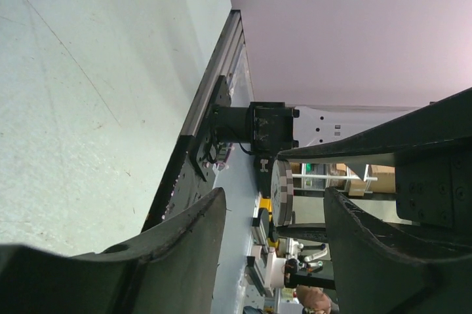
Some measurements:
end effector to the grey-white poker chip axial (inches)	0.4
lateral gap to the grey-white poker chip (inches; count right as positive)	+0.2
